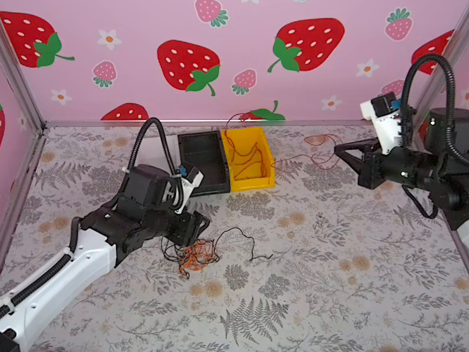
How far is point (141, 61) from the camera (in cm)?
111.2
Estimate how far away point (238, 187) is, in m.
1.034
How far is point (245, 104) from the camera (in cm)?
119.9
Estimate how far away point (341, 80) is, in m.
1.164
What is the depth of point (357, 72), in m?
1.136
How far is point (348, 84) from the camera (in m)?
1.167
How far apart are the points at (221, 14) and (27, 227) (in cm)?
73.3
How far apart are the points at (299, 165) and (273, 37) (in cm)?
36.5
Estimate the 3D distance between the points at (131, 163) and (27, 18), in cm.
60.5
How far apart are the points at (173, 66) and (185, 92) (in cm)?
9.8
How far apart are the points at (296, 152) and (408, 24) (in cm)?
44.2
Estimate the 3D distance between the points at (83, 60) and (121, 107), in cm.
18.9
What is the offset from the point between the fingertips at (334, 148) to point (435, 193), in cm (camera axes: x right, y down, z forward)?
7.7, 6.8, -18.6
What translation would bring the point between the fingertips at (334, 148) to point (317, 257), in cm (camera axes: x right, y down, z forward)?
3.3, 25.6, 22.7
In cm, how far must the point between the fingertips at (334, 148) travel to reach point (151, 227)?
36.1
